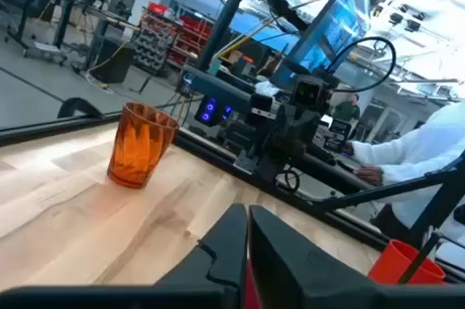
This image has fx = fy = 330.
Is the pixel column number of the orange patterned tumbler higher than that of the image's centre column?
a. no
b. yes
a

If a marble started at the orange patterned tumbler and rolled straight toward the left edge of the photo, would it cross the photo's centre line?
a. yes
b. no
b

